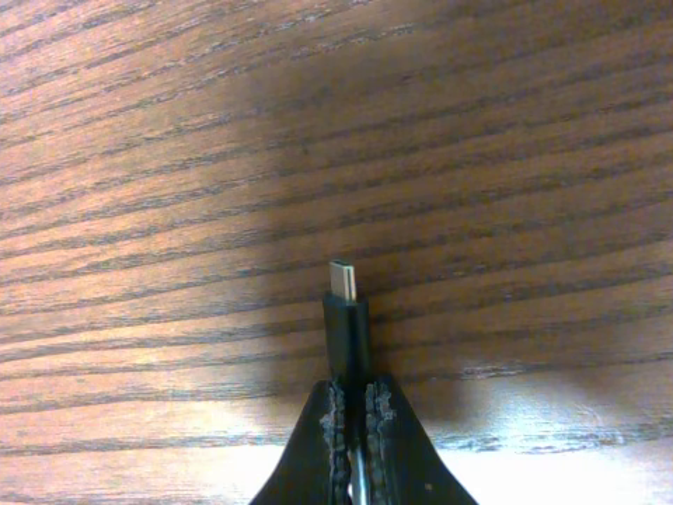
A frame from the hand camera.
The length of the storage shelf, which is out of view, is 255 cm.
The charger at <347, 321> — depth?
0.092 m

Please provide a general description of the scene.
The photo shows a brown wooden surface with dark, roughly horizontal grain lines. At the bottom centre, dark gripper fingers meet around a slim black connector with a metal tip. Bright reflections are visible on parts of the wood, and no other objects appear.

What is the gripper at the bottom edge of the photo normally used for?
It is normally used to grasp and hold objects.

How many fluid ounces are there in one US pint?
There are 16 US fluid ounces in one US pint.

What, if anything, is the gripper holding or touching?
A black connector with a metal tip

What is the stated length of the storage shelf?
The stated length of the storage shelf is 255 cm.

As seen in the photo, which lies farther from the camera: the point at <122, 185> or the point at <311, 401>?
the point at <122, 185>

